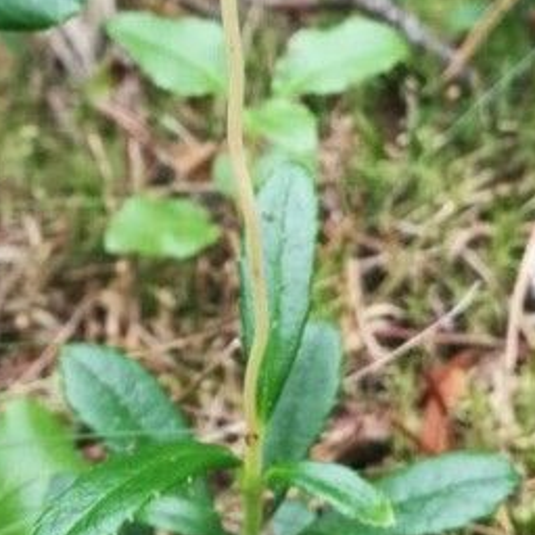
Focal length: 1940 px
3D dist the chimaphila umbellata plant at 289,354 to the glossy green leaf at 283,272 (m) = 0.010
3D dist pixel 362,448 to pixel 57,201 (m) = 0.066
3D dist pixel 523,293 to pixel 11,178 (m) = 0.088
